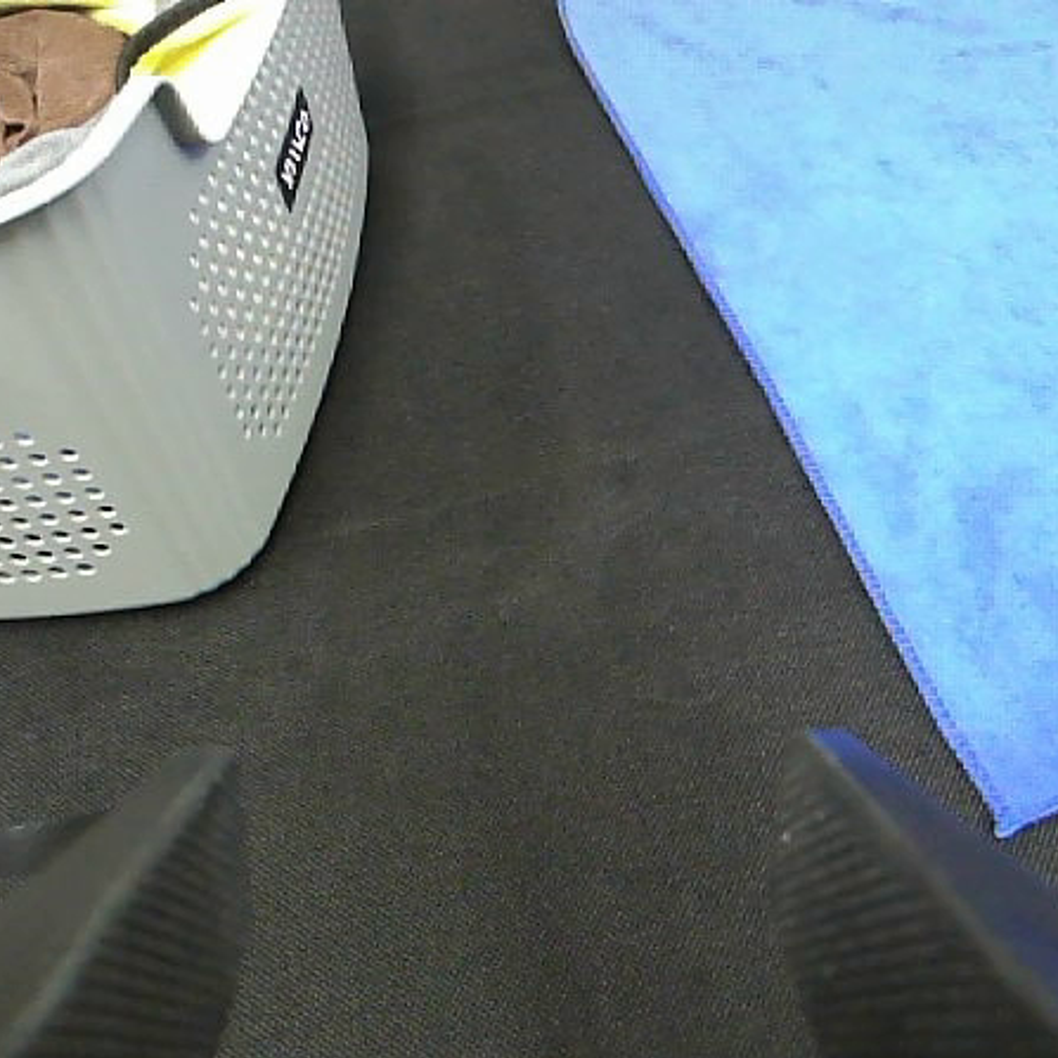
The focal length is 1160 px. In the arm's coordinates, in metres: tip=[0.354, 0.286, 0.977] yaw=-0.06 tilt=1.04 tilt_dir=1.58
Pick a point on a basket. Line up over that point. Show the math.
Basket: pixel (50, 358)
Where the gripper would land: below the image
Gap right in the image ≈ -0.140 m
Gap up in the image ≈ 0.196 m
Image right, in the arm's axes = (cos(yaw), sin(yaw)) = (cos(-0.06), sin(-0.06)) = (0.998, -0.060)
Image up, in the arm's axes = (-sin(yaw), cos(yaw)) = (0.060, 0.998)
Move = gap right * image right + gap up * image up = -0.140 * (0.998, -0.060) + 0.196 * (0.060, 0.998) = (-0.128, 0.204) m
Target = tip + move = (0.354, 0.286) + (-0.128, 0.204) = (0.226, 0.490) m
Distance to move = sqrt((-0.128)^2 + 0.204^2) = 0.241 m
Already lined up (within 0.02 m)? 0.241 >= 0.02, so no
